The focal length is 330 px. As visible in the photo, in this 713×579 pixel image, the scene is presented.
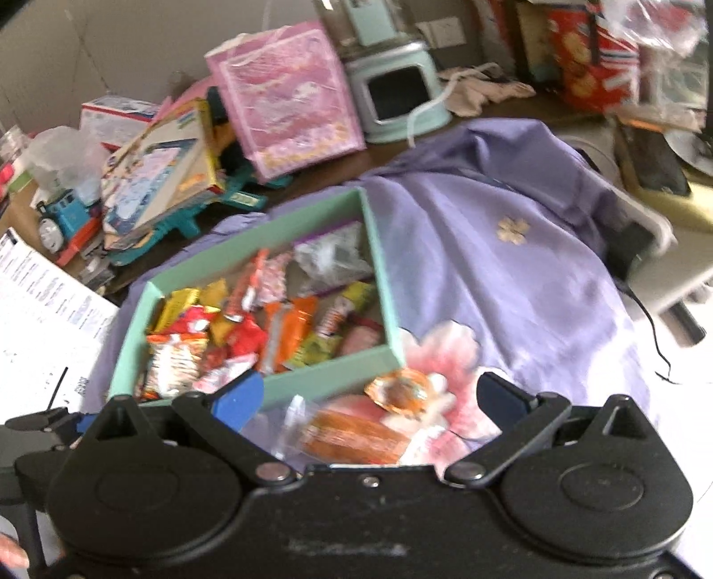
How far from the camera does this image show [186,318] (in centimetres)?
36.7

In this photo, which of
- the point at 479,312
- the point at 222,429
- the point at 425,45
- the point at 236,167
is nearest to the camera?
the point at 222,429

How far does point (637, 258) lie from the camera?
272mm

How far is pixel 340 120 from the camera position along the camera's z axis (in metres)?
0.547

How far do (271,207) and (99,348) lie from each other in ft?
1.783

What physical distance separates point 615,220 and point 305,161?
1.689ft

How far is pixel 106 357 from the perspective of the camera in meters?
0.475

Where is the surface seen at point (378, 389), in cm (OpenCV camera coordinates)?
(0.7, 8.0, 27.1)

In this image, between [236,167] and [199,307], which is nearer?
[199,307]

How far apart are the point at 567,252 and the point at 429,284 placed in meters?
0.159

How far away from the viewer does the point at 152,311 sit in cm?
45.9

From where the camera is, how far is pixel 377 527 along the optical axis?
43mm

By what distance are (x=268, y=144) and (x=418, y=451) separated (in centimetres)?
52.9

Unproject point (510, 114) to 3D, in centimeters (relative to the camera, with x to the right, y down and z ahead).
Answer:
(26.9, -34.4, 52.6)

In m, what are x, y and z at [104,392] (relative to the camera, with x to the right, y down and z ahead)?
(-0.448, 0.167, 0.407)

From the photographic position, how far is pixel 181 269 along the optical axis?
0.462 metres

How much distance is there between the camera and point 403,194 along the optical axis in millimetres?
458

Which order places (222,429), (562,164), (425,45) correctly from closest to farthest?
1. (222,429)
2. (562,164)
3. (425,45)

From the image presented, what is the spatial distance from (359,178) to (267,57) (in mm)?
262

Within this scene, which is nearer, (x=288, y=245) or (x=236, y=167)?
(x=288, y=245)

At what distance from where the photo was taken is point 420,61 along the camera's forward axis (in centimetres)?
47.6

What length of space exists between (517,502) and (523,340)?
9.96 inches

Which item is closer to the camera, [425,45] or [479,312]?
[479,312]
